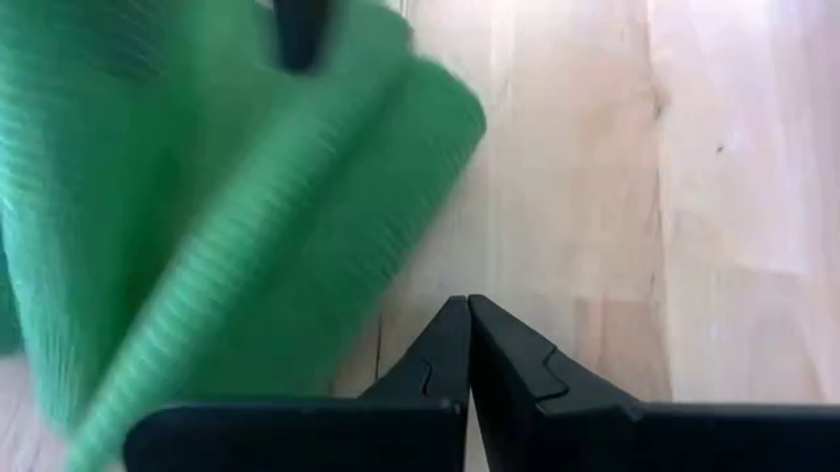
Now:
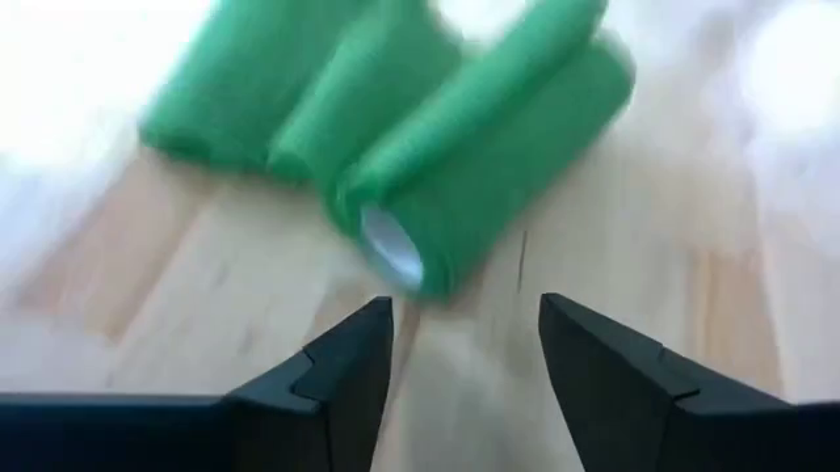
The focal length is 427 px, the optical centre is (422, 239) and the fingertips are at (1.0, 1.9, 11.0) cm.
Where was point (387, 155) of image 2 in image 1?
[118, 384]
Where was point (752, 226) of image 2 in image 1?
[654, 245]
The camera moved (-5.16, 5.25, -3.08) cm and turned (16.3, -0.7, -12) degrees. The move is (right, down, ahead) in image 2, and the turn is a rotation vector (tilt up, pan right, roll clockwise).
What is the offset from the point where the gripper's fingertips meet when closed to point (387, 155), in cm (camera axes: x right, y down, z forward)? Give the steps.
Same point in image 1: (118, 384)
Lens distortion: small
With the camera's turn undone = (118, 384) rotated by (-16.3, 0.7, 12) degrees = (48, 455)
Parallax in x = 48 - 387 = -339 px
Pixels from centre = 48 - 422 = -374 px
Depth = (focal length * move right - pixels from centre * move ahead) / parallax = (427 * (-5.16) - (-374) * (-3.08)) / (-339) = (-2203.32 - 1151.92) / (-339) = -3355.24 / (-339) = 9.9 cm
Right of the camera = (x - centre x) * depth / focal length = (387 - 422) * 9.9 / 427 = -0.8 cm
Down from the camera = (y - centre y) * depth / focal length = (155 - 239) * 9.9 / 427 = -1.9 cm
Offset = (right, down, depth) - fingertips = (-0.8, -1.9, 9.9) - (1.0, 1.9, 11.0) = (-1.8, -3.8, -1.1) cm
Is that point where the fingertips would close? no
